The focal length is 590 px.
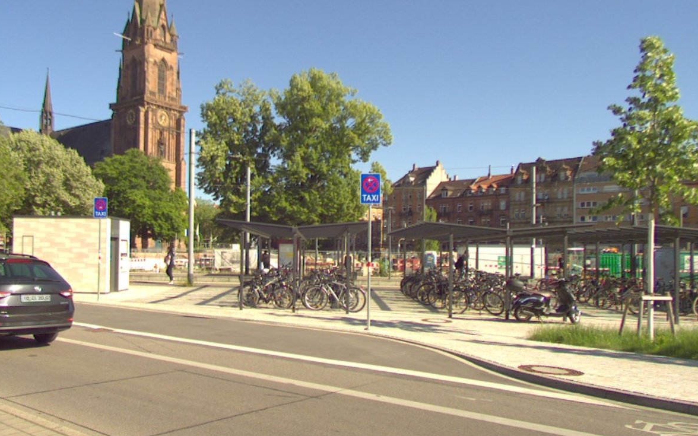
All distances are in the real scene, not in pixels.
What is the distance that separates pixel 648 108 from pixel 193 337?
996 centimetres

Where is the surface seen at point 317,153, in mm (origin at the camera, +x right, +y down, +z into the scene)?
(-3302, -6199, 59039)

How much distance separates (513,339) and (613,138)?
4536mm

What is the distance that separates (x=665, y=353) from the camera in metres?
11.1

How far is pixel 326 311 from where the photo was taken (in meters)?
17.5

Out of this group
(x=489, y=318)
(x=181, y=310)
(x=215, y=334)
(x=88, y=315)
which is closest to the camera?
(x=215, y=334)

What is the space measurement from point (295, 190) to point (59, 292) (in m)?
52.9

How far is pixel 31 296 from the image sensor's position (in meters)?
8.37

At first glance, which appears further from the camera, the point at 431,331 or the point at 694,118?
the point at 431,331

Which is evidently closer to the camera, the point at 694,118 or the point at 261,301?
the point at 694,118

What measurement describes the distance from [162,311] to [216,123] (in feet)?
158

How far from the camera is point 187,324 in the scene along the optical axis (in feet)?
42.8

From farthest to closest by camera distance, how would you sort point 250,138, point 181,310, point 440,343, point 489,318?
point 250,138 → point 489,318 → point 181,310 → point 440,343

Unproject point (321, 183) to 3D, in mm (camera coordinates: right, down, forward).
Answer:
(-3284, -3845, 68749)

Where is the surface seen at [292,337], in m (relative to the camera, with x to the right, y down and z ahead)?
(-1.09, 2.20, 11.17)

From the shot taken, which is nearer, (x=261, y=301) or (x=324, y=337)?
(x=324, y=337)

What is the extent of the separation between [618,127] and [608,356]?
17.6 ft

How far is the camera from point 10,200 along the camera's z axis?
65.3m

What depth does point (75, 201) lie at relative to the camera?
6824 centimetres

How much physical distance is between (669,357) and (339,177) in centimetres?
5376

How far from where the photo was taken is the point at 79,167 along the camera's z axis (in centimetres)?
7349

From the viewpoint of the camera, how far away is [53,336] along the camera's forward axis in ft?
29.6

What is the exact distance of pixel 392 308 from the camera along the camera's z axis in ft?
62.9
